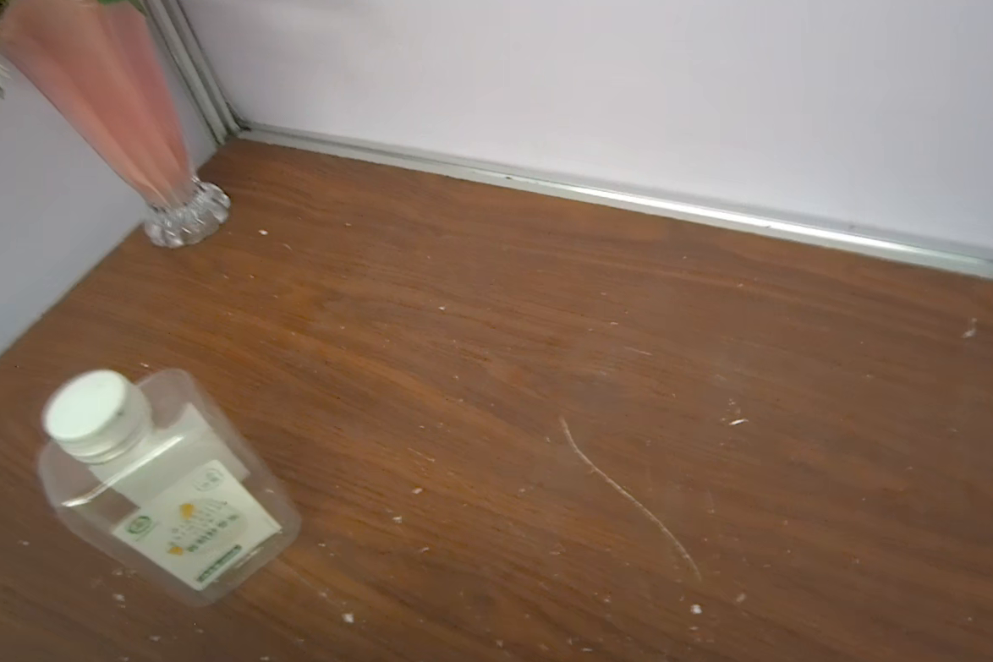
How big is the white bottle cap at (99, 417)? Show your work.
Physical size ≈ 4.2 cm
Endpoints: (66, 384), (130, 448)
Apparent size = √((130 − 66)² + (448 − 384)²) = 91 px
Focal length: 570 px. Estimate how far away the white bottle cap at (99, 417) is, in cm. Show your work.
Distance = focal length × physical size ÷ apparent size = 570 × 4.2 ÷ 91 = 26.3 cm
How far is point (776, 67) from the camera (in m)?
0.453
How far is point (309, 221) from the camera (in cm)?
61.3
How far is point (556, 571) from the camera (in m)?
0.368
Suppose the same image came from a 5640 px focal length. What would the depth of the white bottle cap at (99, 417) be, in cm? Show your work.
Distance = focal length × physical size ÷ apparent size = 5640 × 4.2 ÷ 91 = 260.3 cm
